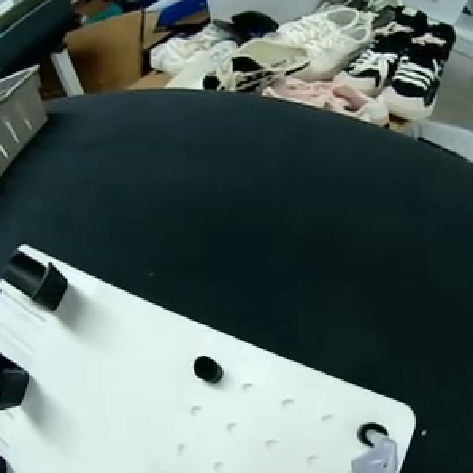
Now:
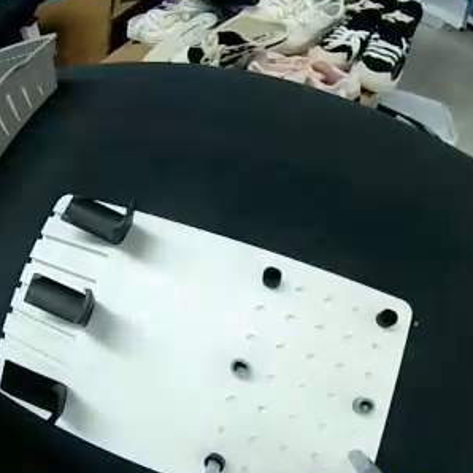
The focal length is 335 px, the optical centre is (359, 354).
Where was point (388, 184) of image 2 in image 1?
[394, 227]
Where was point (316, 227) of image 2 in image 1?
[285, 293]
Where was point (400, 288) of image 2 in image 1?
[402, 381]
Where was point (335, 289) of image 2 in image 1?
[299, 388]
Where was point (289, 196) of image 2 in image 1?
[253, 248]
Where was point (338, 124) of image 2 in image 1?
[338, 148]
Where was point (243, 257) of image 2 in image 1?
[180, 340]
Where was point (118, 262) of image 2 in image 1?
[54, 332]
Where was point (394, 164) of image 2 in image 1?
[405, 197]
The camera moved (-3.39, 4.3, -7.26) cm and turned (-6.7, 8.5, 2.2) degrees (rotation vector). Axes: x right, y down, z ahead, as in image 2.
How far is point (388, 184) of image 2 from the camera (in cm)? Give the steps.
In image 1: (394, 227)
Lens distortion: too large to triangulate
Depth ≈ 25.6 cm
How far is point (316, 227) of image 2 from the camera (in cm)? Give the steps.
In image 1: (285, 293)
Lens distortion: too large to triangulate
Depth ≈ 23.2 cm
